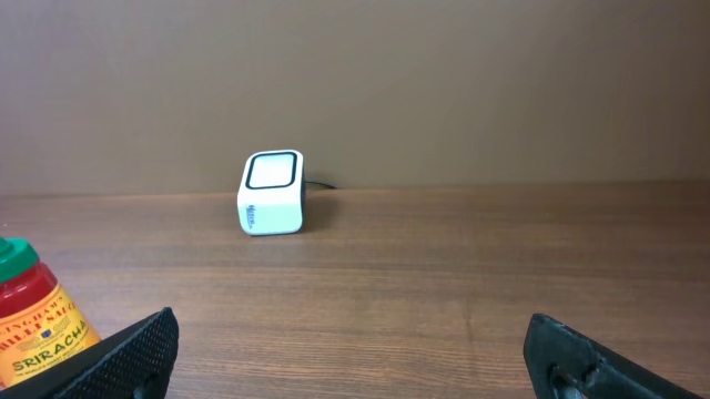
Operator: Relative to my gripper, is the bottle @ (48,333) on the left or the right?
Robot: Left!
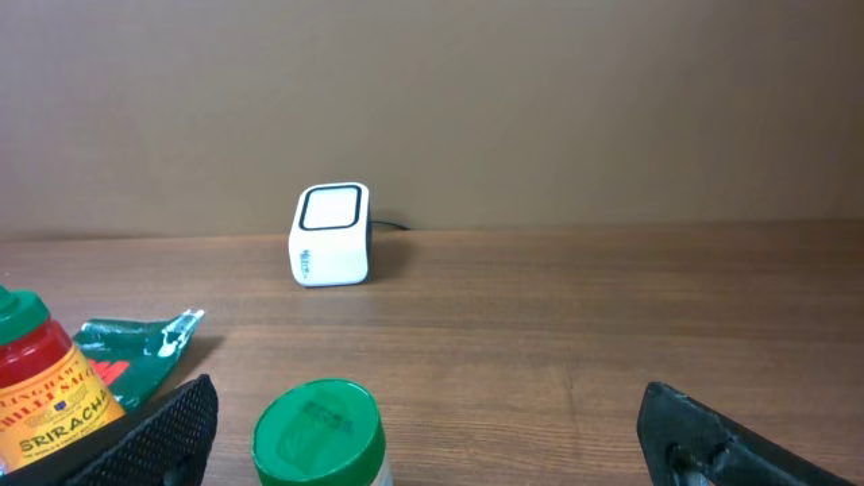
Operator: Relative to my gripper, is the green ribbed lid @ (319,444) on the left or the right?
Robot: Left!
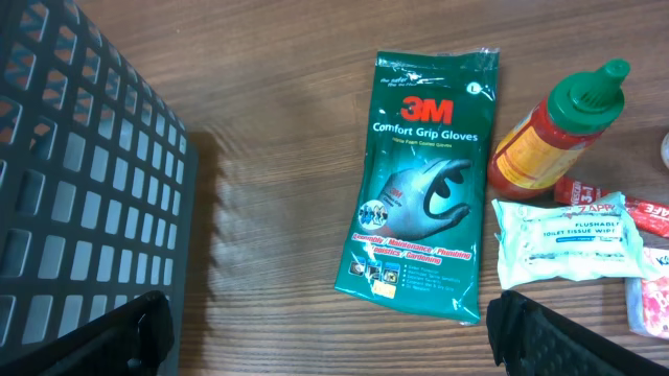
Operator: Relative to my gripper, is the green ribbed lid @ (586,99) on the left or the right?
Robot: Right!
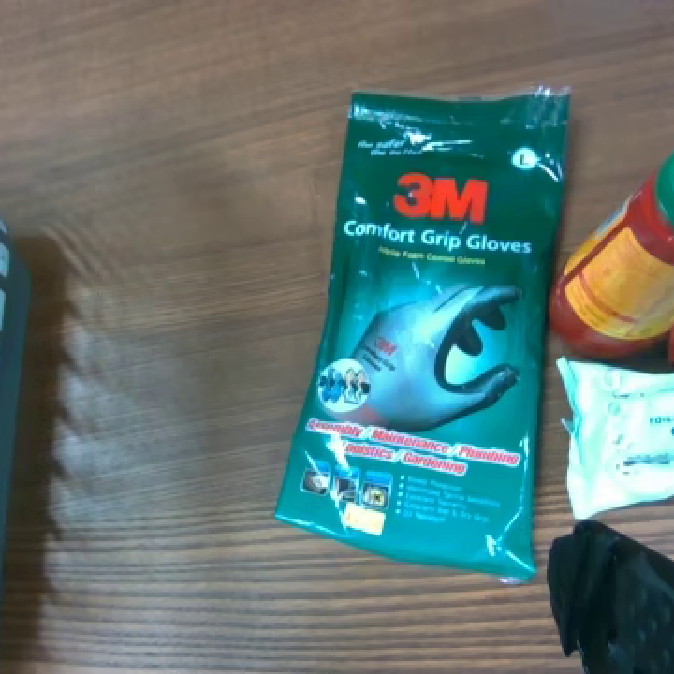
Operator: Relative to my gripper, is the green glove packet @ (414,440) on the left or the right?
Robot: Right!
